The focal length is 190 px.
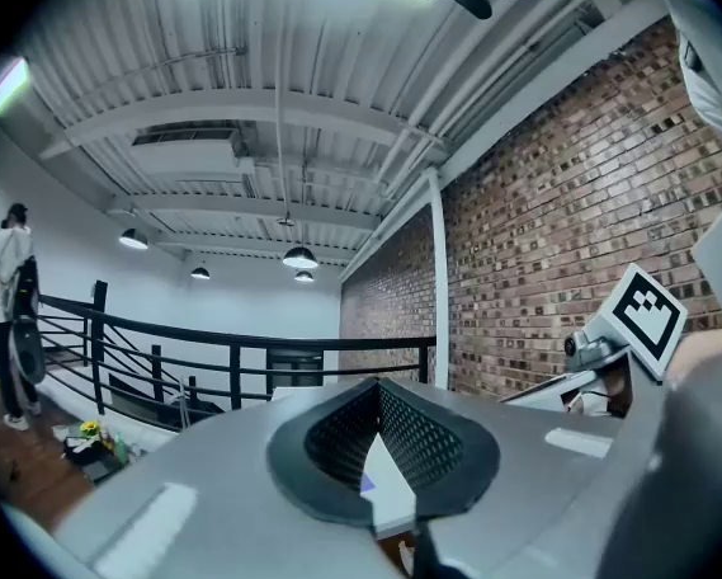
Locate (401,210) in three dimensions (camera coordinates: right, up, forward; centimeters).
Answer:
(52.1, 104.3, 236.4)

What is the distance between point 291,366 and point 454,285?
20.908ft

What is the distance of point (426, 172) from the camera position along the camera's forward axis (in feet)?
5.17

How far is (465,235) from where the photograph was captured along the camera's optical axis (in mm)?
1355

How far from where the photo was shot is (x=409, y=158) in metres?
1.54

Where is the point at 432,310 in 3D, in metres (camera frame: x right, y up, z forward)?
(0.671, -0.201, 1.737)

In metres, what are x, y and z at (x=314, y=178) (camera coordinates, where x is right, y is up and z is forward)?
(-0.670, 1.533, 2.423)

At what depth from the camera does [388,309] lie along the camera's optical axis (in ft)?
8.86

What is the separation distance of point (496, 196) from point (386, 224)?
1744 millimetres

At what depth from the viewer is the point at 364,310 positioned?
12.586 ft

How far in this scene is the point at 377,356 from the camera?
116.84 inches

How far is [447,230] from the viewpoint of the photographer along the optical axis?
1572 millimetres

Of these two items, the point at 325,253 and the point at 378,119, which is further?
the point at 325,253

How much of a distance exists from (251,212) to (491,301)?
337.3 cm

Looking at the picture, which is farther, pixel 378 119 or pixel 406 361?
pixel 406 361

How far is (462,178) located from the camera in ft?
4.50

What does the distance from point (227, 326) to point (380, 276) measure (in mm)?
4983

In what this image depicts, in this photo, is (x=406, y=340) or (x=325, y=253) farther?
(x=325, y=253)

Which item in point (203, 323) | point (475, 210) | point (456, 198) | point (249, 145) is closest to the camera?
point (475, 210)

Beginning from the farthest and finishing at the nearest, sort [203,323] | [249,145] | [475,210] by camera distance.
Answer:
[203,323] → [249,145] → [475,210]

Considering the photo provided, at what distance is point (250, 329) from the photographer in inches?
213.57

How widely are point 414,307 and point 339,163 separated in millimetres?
1972

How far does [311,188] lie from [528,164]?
267.1 centimetres
